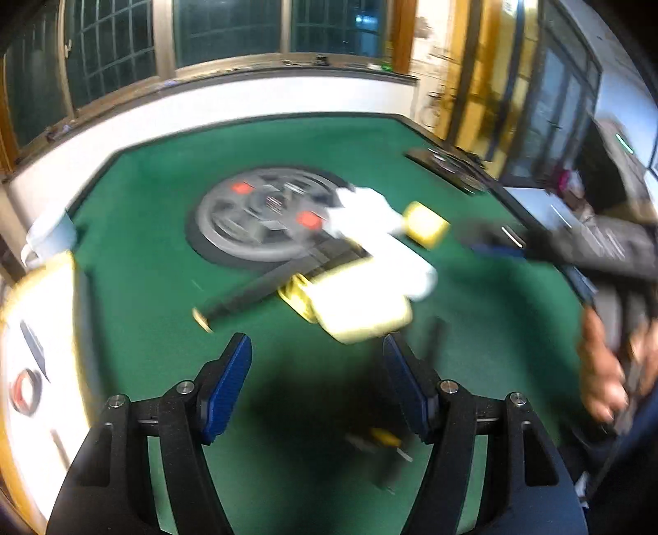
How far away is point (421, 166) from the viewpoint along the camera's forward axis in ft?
1.39

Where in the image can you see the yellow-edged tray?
(76, 313)

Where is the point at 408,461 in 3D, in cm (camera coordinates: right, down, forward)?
(6.5, 13.4, 13.2)

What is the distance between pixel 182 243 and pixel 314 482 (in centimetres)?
27.0

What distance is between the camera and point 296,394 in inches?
6.58

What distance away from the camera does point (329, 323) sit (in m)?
0.18

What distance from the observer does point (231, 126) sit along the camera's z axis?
0.54 meters

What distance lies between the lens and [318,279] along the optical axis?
0.20m

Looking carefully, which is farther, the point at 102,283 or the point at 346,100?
the point at 346,100

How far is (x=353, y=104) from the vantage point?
1154mm

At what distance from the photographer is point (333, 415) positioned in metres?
0.16

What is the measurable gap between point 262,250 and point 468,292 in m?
0.22

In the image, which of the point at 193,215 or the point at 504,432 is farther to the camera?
the point at 193,215

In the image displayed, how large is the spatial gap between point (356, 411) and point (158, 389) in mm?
154

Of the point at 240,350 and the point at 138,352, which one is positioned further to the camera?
the point at 138,352

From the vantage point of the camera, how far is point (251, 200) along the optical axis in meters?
0.32

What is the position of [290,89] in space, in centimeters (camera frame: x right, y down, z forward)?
(-12.6, -89.6, 102.2)

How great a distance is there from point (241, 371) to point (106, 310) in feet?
0.71
